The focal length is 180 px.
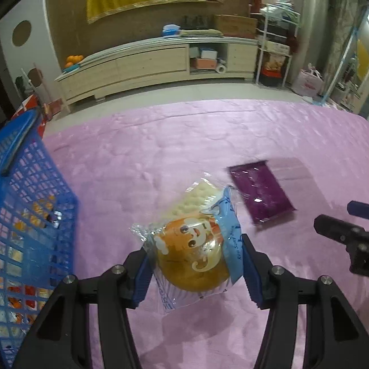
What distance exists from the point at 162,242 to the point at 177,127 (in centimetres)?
19.8

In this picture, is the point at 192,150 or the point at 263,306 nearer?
the point at 263,306

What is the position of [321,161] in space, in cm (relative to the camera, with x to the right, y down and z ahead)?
(20.3, -3.7, 19.9)

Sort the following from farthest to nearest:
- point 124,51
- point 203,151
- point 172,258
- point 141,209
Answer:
point 124,51 → point 203,151 → point 141,209 → point 172,258

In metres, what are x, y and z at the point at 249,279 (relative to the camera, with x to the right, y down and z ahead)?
(0.034, 0.051, 0.079)

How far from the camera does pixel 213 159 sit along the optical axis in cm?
20.8

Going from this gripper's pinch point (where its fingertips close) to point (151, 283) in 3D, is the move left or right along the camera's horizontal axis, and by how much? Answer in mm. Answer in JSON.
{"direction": "left", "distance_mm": 39}

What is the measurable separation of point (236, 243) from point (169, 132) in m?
0.19

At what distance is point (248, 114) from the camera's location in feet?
0.86

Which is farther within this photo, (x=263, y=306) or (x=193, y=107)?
(x=193, y=107)

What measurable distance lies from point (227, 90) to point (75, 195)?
1319 mm

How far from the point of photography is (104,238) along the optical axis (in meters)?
0.16

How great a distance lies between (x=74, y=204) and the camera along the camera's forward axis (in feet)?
0.59

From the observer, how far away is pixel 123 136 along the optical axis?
24.9 cm

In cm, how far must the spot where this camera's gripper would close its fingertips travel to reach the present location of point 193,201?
3.9

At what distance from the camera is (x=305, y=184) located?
0.586 feet

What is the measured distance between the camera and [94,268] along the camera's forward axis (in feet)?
0.47

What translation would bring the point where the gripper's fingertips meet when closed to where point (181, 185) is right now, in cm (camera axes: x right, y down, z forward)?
(-1.2, -3.8, 6.2)

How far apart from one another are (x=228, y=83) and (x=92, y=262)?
151.3cm

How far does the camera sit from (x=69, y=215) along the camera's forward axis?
0.17 meters

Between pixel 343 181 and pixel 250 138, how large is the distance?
6.37 inches

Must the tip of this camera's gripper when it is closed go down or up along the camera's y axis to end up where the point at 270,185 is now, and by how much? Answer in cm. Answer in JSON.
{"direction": "up", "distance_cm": 3.8}

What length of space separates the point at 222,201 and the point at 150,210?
92 mm

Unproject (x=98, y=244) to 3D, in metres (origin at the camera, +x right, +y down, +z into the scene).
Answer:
(-0.090, 0.061, 0.157)

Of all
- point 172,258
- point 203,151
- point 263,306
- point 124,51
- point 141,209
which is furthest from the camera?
point 124,51

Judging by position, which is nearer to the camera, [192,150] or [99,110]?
[192,150]

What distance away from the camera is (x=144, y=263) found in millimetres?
84
